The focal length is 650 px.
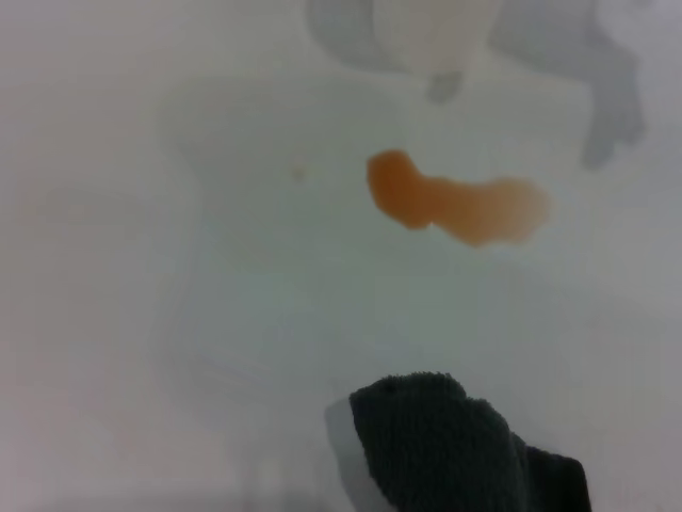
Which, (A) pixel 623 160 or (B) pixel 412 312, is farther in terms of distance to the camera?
(A) pixel 623 160

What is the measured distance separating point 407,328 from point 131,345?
99 millimetres

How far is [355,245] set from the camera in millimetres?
256

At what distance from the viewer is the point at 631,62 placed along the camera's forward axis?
31.7 cm

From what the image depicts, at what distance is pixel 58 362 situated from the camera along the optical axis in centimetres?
22.5

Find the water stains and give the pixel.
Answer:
(457, 206)

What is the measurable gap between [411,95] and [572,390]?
14.4 centimetres

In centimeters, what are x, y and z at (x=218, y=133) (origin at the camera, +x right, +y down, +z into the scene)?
(-4.9, -5.3, 27.6)

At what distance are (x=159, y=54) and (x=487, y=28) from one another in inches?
5.78

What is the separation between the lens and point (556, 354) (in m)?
0.24

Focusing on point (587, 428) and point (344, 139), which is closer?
point (587, 428)

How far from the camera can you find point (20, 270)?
0.24 metres

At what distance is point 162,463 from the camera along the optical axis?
8.35 inches

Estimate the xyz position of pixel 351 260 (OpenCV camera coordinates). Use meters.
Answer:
(0.007, 0.001, 0.253)

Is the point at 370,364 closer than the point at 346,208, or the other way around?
the point at 370,364

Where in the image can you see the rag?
(442, 442)

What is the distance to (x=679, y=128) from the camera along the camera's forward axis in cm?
30.0

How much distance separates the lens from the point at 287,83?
29.2cm

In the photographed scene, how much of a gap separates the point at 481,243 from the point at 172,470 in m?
0.14
